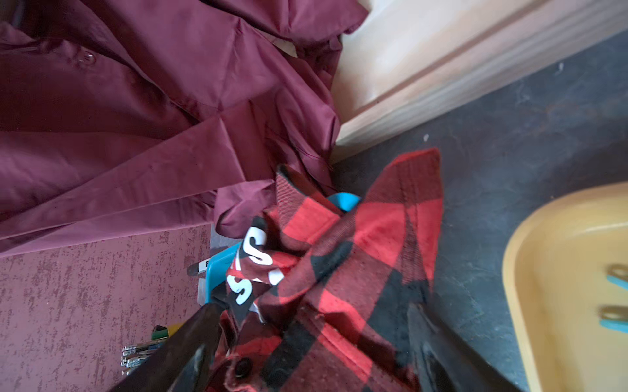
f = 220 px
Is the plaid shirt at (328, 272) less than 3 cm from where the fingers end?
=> no
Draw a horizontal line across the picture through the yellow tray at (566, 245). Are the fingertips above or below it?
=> The fingertips appear below the yellow tray at (566, 245) in the picture.
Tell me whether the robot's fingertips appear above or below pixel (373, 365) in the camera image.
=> In the camera image, the robot's fingertips are above pixel (373, 365).
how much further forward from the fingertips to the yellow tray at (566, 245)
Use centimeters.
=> Something like 6.3 cm.
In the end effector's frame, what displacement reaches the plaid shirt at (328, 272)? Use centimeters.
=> Move the gripper 1.2 cm to the right, 3.5 cm down and 5.8 cm forward.
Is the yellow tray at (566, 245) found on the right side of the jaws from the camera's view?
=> yes
